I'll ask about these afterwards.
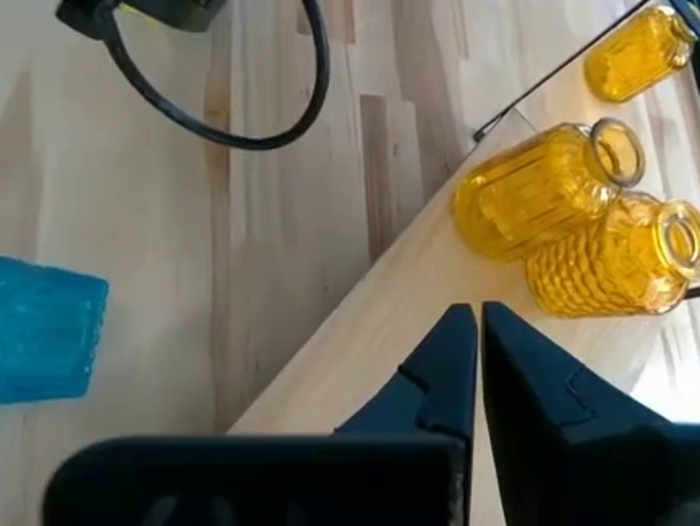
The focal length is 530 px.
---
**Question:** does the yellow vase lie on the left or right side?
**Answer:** right

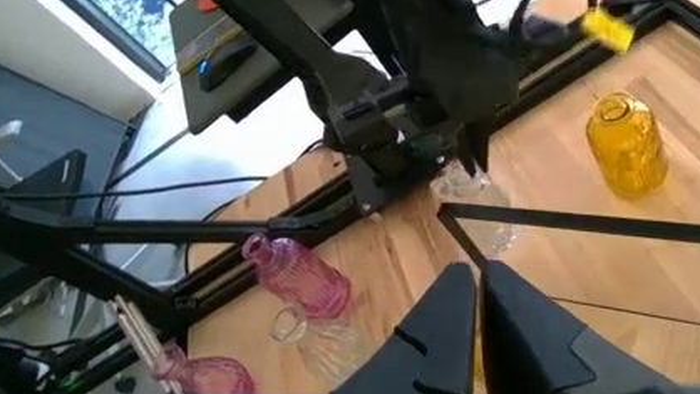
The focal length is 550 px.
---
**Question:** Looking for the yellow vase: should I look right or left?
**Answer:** right

